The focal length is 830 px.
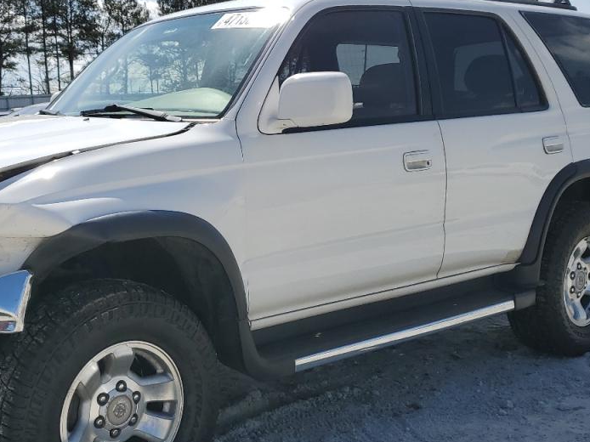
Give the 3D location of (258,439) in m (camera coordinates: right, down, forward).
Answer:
(-0.18, 1.08, 4.05)

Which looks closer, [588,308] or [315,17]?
[315,17]

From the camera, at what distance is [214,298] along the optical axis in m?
3.50

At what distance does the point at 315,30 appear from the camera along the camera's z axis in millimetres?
3961

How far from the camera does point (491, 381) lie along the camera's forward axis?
16.4 feet

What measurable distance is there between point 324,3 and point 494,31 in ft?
4.42

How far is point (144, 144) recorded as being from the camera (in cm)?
325

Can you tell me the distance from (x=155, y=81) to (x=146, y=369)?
151 cm

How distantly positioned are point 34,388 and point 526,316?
3298 millimetres

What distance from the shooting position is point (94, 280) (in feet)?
10.4

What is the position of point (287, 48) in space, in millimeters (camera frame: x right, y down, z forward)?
(-39, -766, 3772)

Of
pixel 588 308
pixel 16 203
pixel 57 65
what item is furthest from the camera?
pixel 57 65

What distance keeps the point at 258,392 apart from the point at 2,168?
2.26 m

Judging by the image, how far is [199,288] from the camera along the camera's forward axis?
3.49m

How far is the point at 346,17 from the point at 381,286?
131cm

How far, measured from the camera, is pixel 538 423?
4.36 metres

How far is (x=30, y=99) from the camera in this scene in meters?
50.7

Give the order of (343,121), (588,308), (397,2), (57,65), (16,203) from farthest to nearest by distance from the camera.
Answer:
(57,65), (588,308), (397,2), (343,121), (16,203)

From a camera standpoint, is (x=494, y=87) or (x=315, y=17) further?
(x=494, y=87)

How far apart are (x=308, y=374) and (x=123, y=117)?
6.65 feet

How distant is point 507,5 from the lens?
513cm

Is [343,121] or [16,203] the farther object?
[343,121]

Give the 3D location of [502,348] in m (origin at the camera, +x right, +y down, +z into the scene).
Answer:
(1.35, 0.85, 5.59)
